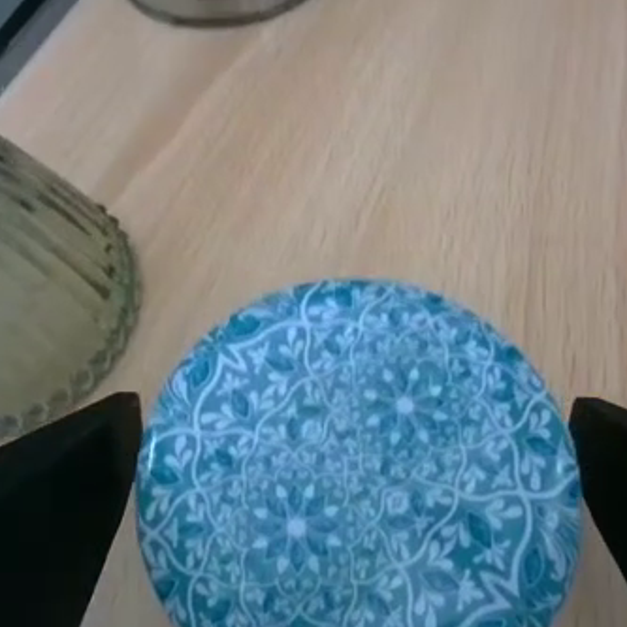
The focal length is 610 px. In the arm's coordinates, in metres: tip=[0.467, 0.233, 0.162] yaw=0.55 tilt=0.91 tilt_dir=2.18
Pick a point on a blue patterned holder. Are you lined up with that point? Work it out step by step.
Blue patterned holder: pixel (358, 490)
Spot straight below the gripper: (351, 422)
Gap right in the image ≈ 0.000 m
Gap up in the image ≈ -0.019 m
Image right, in the arm's axes = (cos(yaw), sin(yaw)) = (cos(0.55), sin(0.55)) = (0.853, 0.523)
Image up, in the arm's axes = (-sin(yaw), cos(yaw)) = (-0.523, 0.853)
Move = gap right × image right + gap up × image up = 0.000 × (0.853, 0.523) + (-0.019) × (-0.523, 0.853) = (0.010, -0.016) m
Target = tip + move = (0.467, 0.233) + (0.010, -0.016) = (0.477, 0.217) m
Distance to move = √(0.010² + (-0.016)²) = 0.019 m
Lined up (within 0.02 m)? 0.019 < 0.02, so yes
